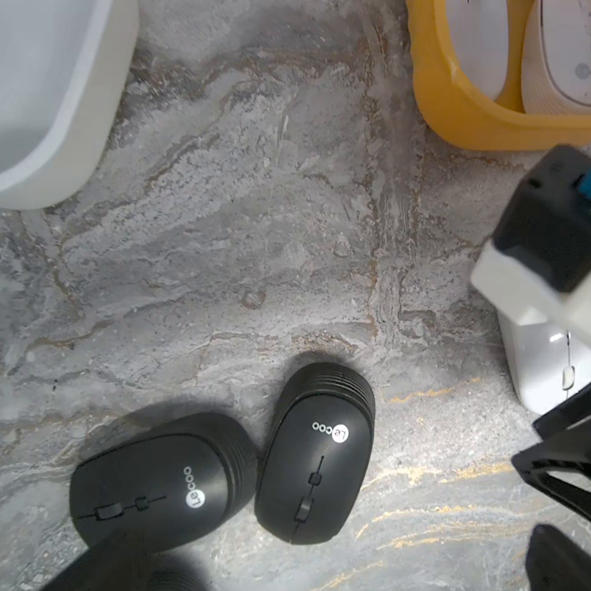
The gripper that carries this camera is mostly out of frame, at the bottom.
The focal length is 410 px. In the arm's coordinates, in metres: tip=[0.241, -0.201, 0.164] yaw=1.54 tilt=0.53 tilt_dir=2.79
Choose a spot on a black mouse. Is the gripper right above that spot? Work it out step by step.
Black mouse: pixel (322, 423)
Going straight down, the gripper lands at: (295, 433)
Error right in the picture ≈ 0.014 m
Error up in the picture ≈ 0.005 m
Picture right, in the arm's axes = (cos(yaw), sin(yaw)) = (cos(1.54), sin(1.54)) = (0.031, 1.000)
Picture up, in the arm's axes = (-sin(yaw), cos(yaw)) = (-1.000, 0.031)
Move = error right · picture right + error up · picture up = 0.014 · (0.031, 1.000) + 0.005 · (-1.000, 0.031) = (-0.005, 0.014) m
New position = tip + move = (0.241, -0.201) + (-0.005, 0.014) = (0.236, -0.187) m
Distance to move = √((-0.005)² + 0.014²) = 0.015 m
Lined up (within 0.02 m)? 0.015 < 0.02, so yes
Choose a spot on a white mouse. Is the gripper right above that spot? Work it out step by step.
White mouse: pixel (473, 45)
Going straight down, the gripper lands at: (295, 433)
Error right in the picture ≈ 0.106 m
Error up in the picture ≈ 0.213 m
Picture right, in the arm's axes = (cos(yaw), sin(yaw)) = (cos(1.54), sin(1.54)) = (0.031, 1.000)
Picture up, in the arm's axes = (-sin(yaw), cos(yaw)) = (-1.000, 0.031)
Move = error right · picture right + error up · picture up = 0.106 · (0.031, 1.000) + 0.213 · (-1.000, 0.031) = (-0.210, 0.113) m
New position = tip + move = (0.241, -0.201) + (-0.210, 0.113) = (0.031, -0.088) m
Distance to move = √((-0.210)² + 0.113²) = 0.238 m
Lined up (within 0.02 m)? 0.238 ≥ 0.02, so no
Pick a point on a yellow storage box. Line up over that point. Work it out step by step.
Yellow storage box: pixel (476, 122)
Going straight down, the gripper lands at: (295, 433)
Error right in the picture ≈ 0.095 m
Error up in the picture ≈ 0.157 m
Picture right, in the arm's axes = (cos(yaw), sin(yaw)) = (cos(1.54), sin(1.54)) = (0.031, 1.000)
Picture up, in the arm's axes = (-sin(yaw), cos(yaw)) = (-1.000, 0.031)
Move = error right · picture right + error up · picture up = 0.095 · (0.031, 1.000) + 0.157 · (-1.000, 0.031) = (-0.154, 0.100) m
New position = tip + move = (0.241, -0.201) + (-0.154, 0.100) = (0.087, -0.101) m
Distance to move = √((-0.154)² + 0.100²) = 0.184 m
Lined up before moving (within 0.02 m)? 0.184 ≥ 0.02, so no
